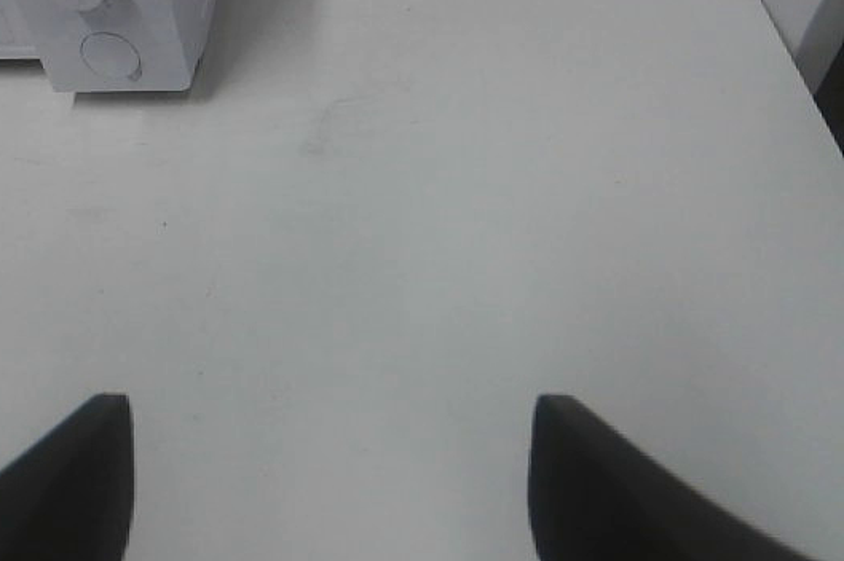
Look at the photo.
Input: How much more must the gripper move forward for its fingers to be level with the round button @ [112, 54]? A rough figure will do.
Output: I'd say 41cm.
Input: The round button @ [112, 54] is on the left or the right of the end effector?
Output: Left.
